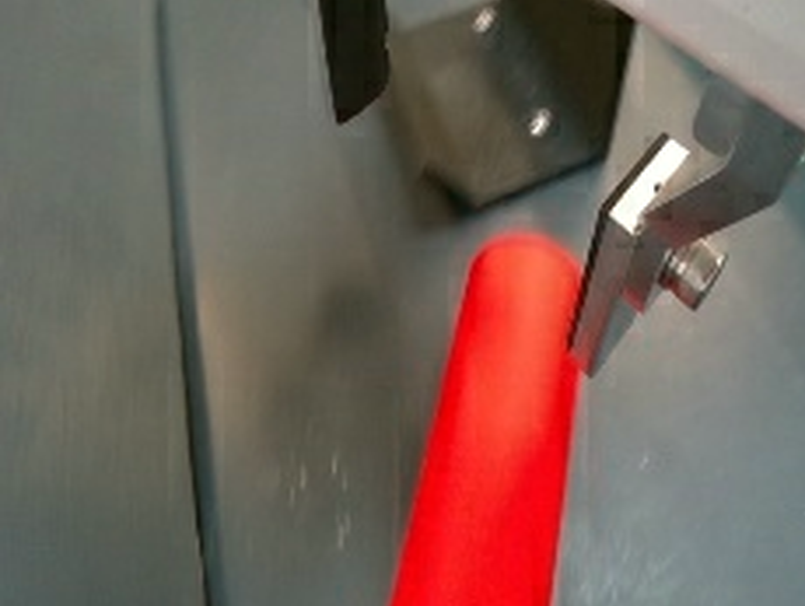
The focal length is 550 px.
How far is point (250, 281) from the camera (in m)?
0.269
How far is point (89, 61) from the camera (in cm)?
29.3
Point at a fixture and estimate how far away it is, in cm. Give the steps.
Location: (488, 96)
Edges: (463, 8), (578, 167)
Apparent size = sqrt((578 - 463)**2 + (167 - 8)**2) = 196 px
Actual size ~ 11.9 cm
Depth = focal length * actual size / apparent size = 550 * 11.9 / 196 = 33.4 cm
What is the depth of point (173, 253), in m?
0.269
